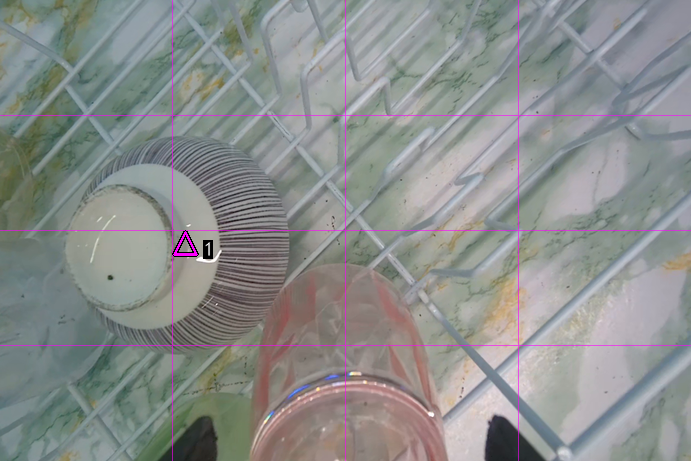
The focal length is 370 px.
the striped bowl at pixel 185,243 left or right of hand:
Left.
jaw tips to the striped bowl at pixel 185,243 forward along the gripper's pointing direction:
77 millimetres.
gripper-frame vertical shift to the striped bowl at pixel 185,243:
10 millimetres up.
